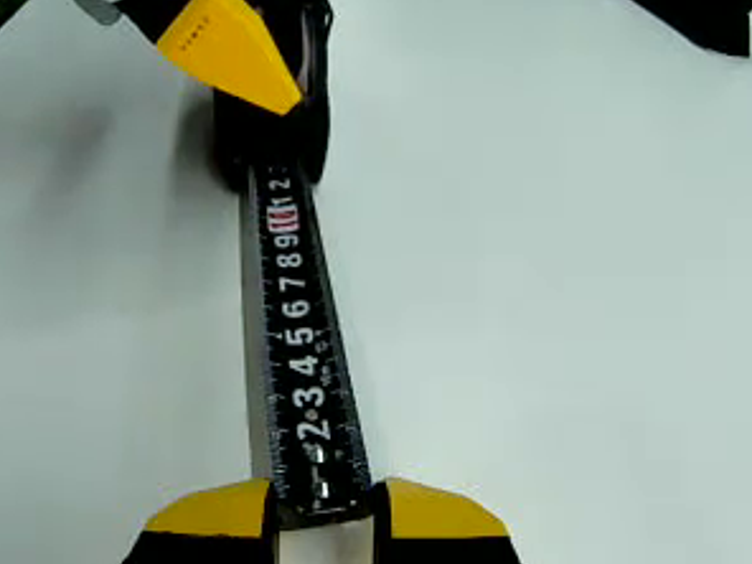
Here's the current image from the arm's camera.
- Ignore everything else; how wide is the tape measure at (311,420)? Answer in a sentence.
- In reality, the tape measure at (311,420) is 2.3 cm wide.
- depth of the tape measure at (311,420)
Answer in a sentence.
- The tape measure at (311,420) lies at roughly 12.1 cm from the camera.
